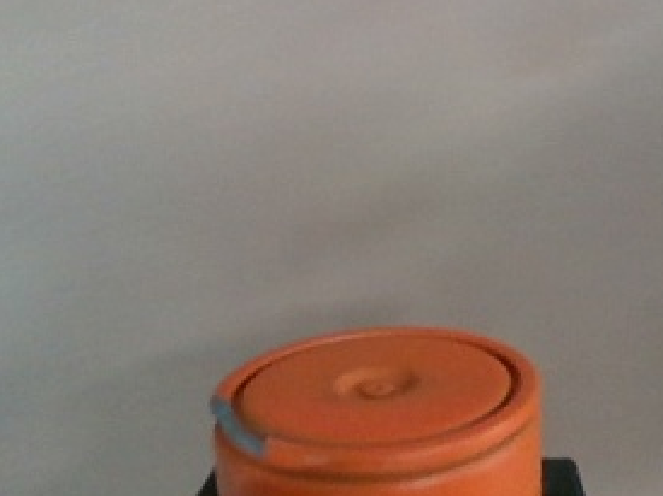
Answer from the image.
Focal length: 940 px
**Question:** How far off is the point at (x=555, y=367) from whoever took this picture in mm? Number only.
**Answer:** 210

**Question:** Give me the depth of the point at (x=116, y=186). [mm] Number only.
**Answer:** 198

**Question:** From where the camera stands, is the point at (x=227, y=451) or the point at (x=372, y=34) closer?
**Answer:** point at (x=227, y=451)

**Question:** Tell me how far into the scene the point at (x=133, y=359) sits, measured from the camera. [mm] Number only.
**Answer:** 209

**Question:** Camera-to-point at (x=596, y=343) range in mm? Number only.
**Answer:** 209

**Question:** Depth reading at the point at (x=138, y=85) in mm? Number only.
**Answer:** 193

